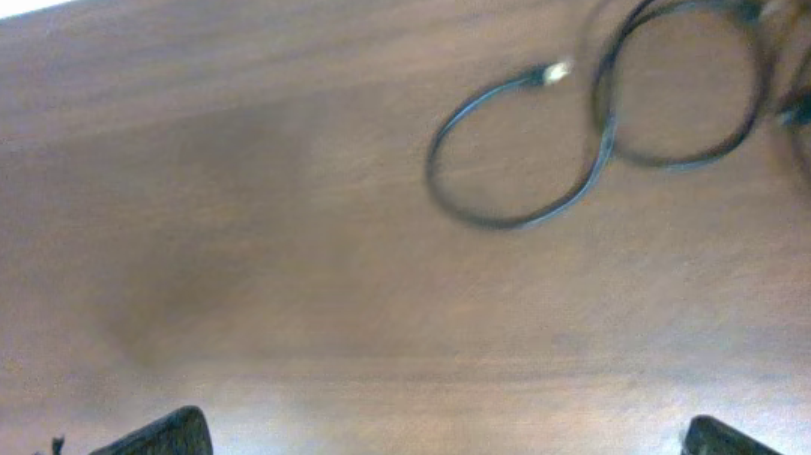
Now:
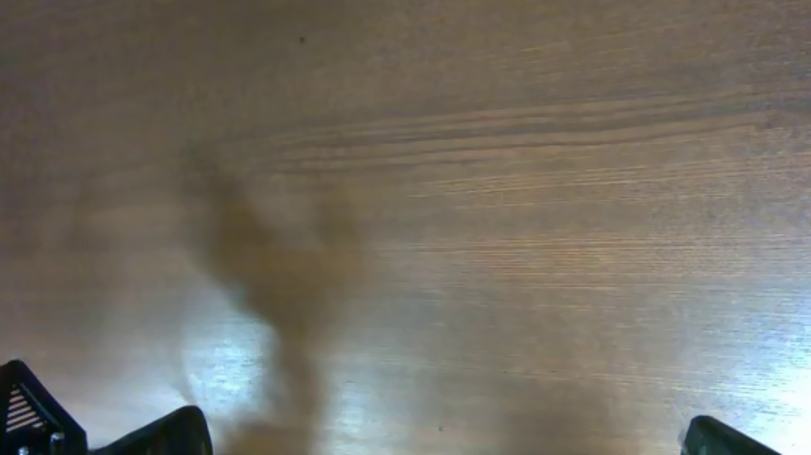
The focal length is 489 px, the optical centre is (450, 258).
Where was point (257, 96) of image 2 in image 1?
[181, 327]
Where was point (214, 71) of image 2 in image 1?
[141, 300]
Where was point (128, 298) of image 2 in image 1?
out of view
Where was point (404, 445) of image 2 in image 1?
out of view
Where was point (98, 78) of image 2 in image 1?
[14, 295]
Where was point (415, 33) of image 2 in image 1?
[337, 288]
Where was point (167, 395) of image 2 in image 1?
out of view
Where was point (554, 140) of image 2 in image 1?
[458, 388]
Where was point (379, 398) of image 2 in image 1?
out of view
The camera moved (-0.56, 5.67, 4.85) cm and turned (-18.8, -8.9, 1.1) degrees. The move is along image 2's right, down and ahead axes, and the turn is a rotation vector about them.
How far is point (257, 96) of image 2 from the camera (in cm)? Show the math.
Same point in image 1: (181, 327)
Lens distortion: small
Corrected for the turn = (181, 327) rotated by (18.8, 8.9, -1.1) degrees = (272, 170)
Disparity in y = 170 - 96 = 74 px
Pixels from centre = 170 - 258 = -88 px
Depth = (focal length * move down - pixels from centre * move ahead) / disparity = (489 * 5.67 - (-88) * 4.85) / 74 = (2772.63 - (-426.8)) / 74 = 3199.43 / 74 = 43.2 cm
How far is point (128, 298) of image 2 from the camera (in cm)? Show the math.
Same point in image 1: out of view, so can't triangulate
Depth by eye: about 54.4 cm
